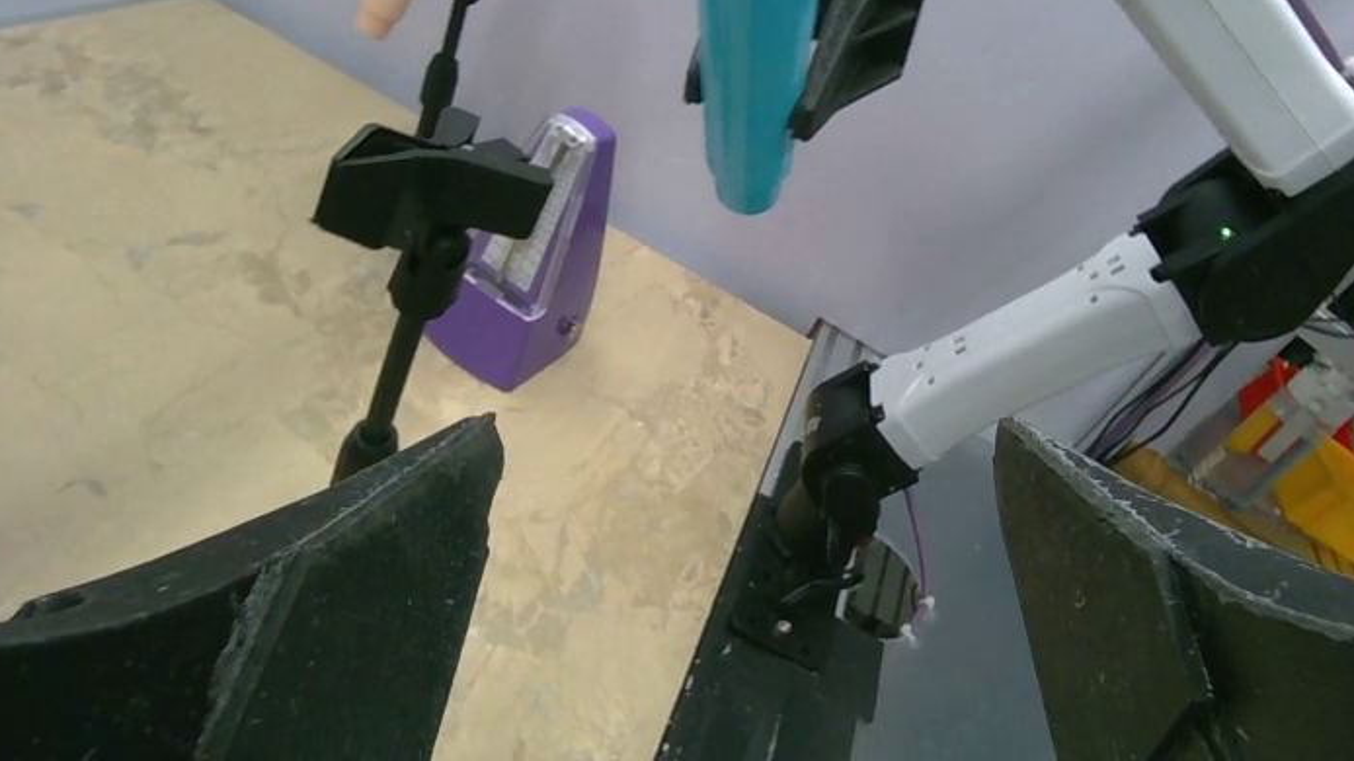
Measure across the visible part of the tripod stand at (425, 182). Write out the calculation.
Real span ≈ 7.1 cm
Edge pixels: (336, 155), (537, 216)
Span in pixels = √((537 - 336)² + (216 - 155)²) = 210 px
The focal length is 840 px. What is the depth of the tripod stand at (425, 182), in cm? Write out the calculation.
Depth = focal length × real span / span in pixels = 840 × 7.1 / 210 = 28.4 cm
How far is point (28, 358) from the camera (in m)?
0.472
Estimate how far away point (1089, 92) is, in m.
0.721
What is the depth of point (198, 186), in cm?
63.0
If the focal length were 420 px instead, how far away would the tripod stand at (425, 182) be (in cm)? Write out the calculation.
Depth = focal length × real span / span in pixels = 420 × 7.1 / 210 = 14.2 cm
